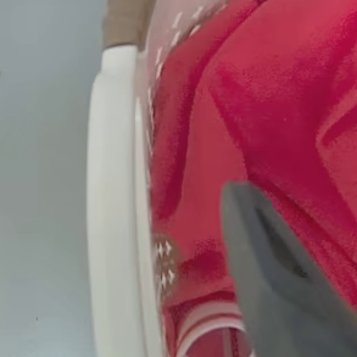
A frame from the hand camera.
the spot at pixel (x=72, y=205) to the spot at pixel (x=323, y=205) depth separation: 8.2 cm
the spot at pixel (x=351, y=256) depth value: 18.5 cm
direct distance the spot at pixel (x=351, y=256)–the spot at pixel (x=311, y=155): 3.2 cm
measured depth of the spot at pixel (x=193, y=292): 18.2 cm
